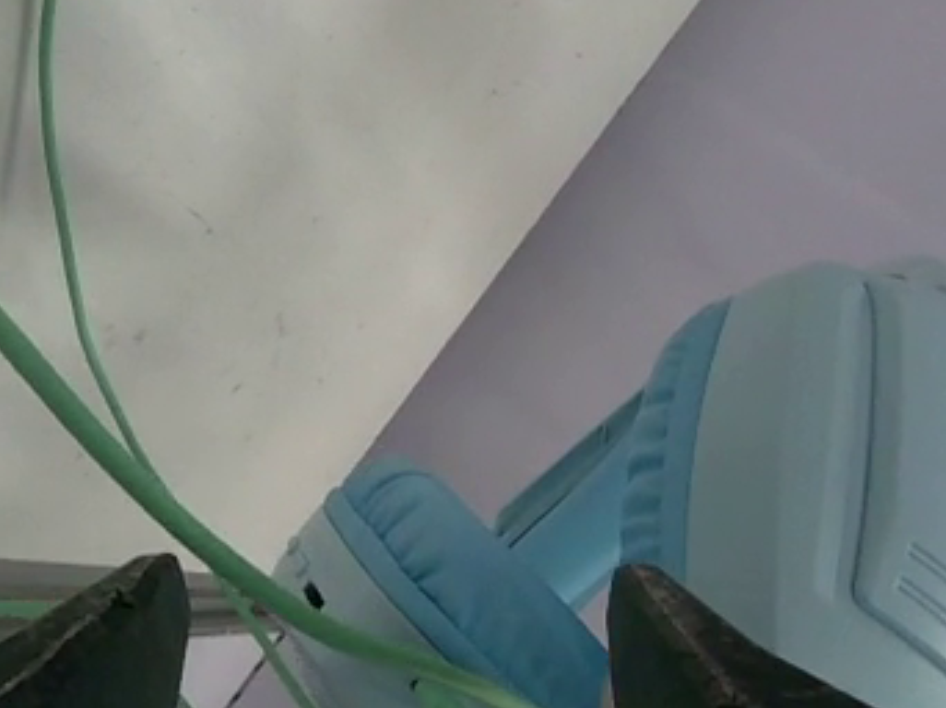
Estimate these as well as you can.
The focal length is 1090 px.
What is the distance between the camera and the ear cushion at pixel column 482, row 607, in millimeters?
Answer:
218 millimetres, roughly.
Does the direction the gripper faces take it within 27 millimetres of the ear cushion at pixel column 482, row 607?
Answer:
no
